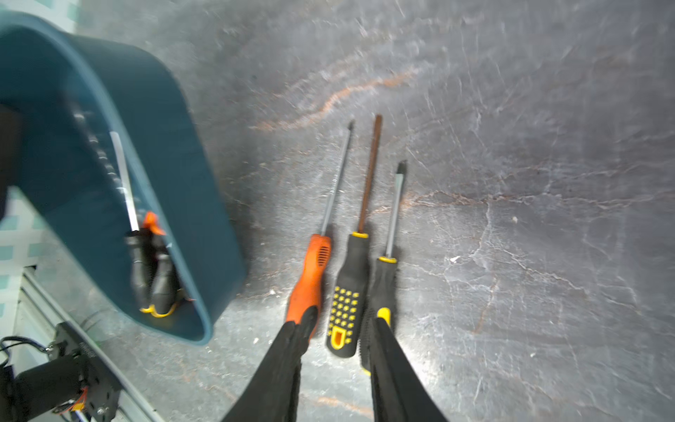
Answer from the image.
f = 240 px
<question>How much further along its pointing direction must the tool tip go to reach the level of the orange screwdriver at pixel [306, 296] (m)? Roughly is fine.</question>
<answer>0.09 m</answer>
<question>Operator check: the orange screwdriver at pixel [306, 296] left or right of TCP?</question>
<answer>left</answer>
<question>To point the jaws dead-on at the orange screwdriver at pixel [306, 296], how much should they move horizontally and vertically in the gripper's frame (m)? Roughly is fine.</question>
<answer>left by 0.02 m and down by 0.07 m</answer>
